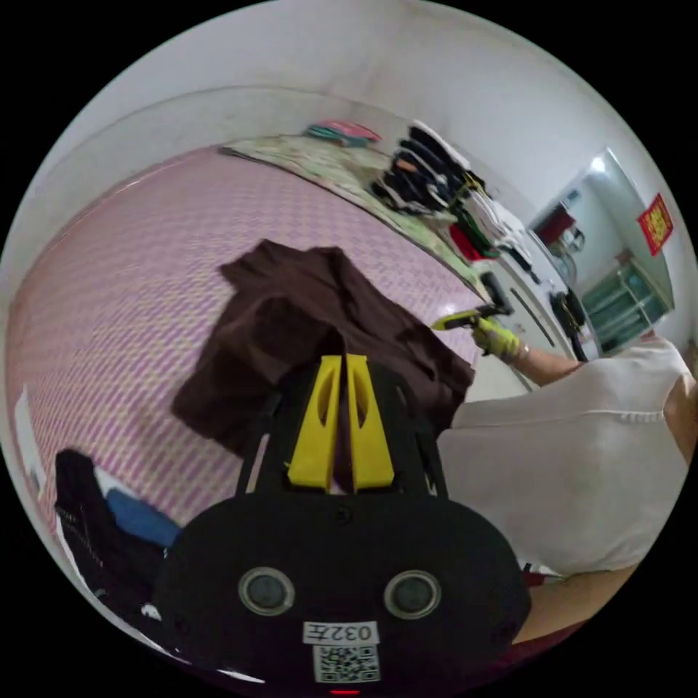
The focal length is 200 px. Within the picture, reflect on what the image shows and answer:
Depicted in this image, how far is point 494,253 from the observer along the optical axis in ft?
2.90

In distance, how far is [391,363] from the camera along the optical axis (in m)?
0.54

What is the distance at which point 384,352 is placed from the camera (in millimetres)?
552

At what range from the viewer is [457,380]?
0.61 metres
